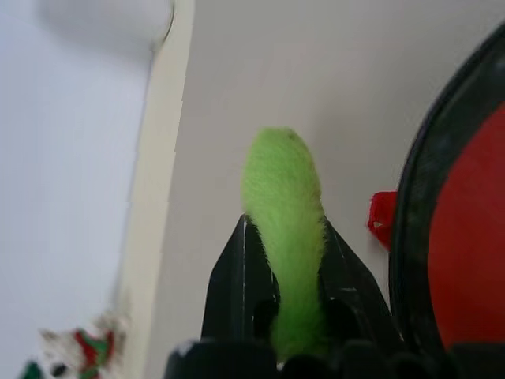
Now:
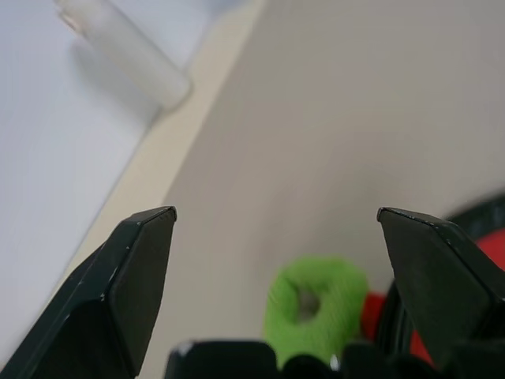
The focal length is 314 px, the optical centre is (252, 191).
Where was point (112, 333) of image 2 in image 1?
on the gripper
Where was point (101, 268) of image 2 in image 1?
on the gripper
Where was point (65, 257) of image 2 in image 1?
[125, 217]
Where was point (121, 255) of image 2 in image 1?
on the gripper
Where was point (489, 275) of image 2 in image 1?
on the gripper
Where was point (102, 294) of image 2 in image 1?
on the gripper
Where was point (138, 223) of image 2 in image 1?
on the gripper
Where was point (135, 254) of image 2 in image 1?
on the gripper
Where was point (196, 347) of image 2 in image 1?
on the gripper
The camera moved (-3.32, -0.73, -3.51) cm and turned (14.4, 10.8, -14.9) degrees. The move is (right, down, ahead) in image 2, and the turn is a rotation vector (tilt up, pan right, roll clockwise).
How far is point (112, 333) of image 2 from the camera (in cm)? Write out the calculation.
Match in image 1: it moves with the camera, so can't triangulate
Depth by eye ≈ 6.0 cm
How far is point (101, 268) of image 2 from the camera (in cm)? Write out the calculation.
Match in image 1: it moves with the camera, so can't triangulate
Depth by eye ≈ 6.3 cm
